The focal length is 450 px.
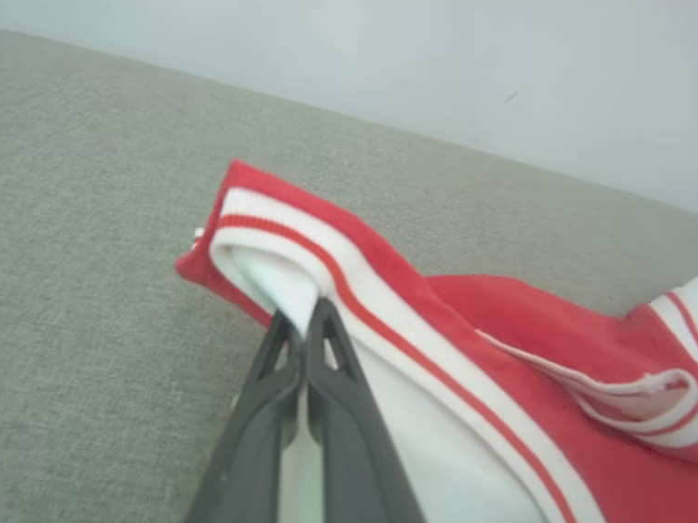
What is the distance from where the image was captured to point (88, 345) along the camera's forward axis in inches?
6.07

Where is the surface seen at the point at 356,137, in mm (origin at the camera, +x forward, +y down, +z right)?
(336, -91, 5)

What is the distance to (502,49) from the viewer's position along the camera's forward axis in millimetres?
502

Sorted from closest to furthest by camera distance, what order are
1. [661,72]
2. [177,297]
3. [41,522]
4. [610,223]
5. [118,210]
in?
[41,522] → [177,297] → [118,210] → [610,223] → [661,72]

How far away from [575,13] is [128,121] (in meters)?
0.45

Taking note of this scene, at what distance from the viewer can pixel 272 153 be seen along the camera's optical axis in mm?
280

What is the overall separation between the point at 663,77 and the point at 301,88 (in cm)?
39.7

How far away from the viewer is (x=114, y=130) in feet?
0.82

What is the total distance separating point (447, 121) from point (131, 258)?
1.482 ft

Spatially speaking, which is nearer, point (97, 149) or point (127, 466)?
point (127, 466)

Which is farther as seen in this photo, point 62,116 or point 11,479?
point 62,116

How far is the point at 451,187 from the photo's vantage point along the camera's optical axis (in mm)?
323

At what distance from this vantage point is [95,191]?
0.21m

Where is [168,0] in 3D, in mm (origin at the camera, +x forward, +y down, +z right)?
(452, -269, -184)

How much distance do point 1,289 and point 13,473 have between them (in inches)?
2.95

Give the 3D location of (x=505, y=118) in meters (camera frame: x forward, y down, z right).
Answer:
(0.550, -0.167, 0.181)

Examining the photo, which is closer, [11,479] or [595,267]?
[11,479]

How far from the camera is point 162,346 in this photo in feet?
0.54

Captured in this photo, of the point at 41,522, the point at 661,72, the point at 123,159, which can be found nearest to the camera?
the point at 41,522

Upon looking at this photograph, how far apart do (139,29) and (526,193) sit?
0.42 meters

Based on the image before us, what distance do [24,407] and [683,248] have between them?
0.45 m

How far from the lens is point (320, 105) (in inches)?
20.89

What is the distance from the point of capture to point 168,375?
157 millimetres
